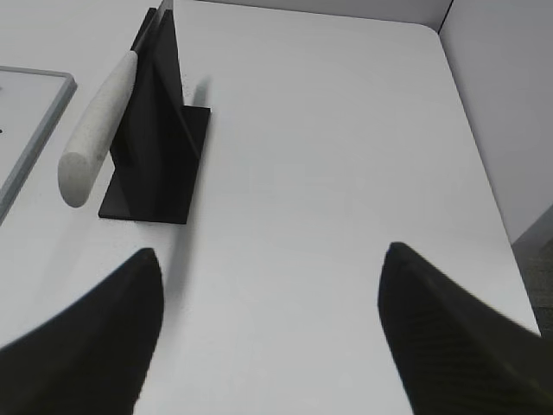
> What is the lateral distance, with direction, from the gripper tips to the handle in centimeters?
Left 10.3 cm.
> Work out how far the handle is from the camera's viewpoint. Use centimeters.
24.2 cm.
